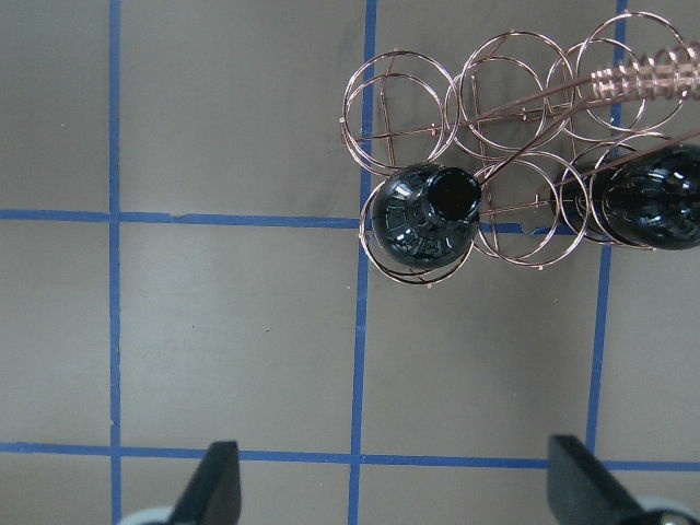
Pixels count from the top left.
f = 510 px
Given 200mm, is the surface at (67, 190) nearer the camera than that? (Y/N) N.
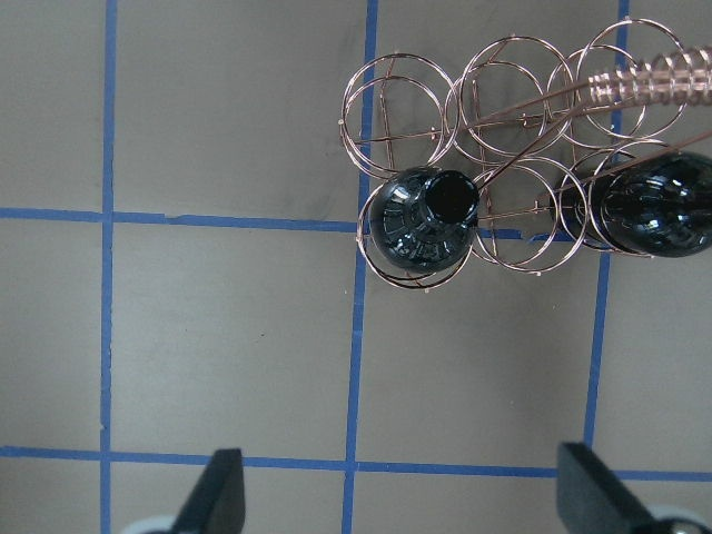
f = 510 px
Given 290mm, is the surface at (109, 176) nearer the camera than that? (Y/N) N.
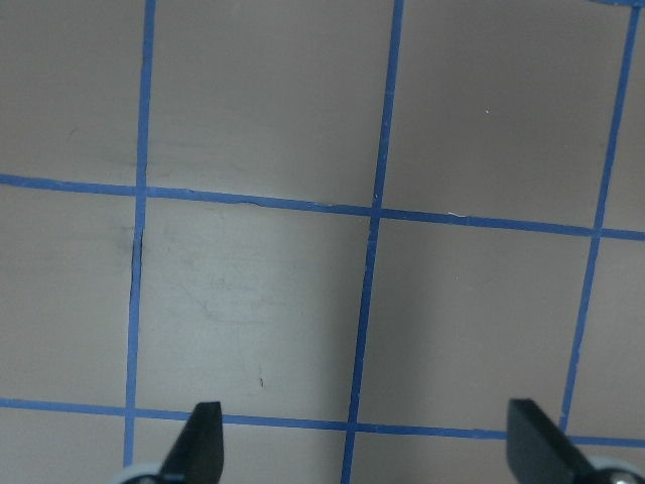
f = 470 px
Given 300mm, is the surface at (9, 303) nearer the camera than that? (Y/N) N.
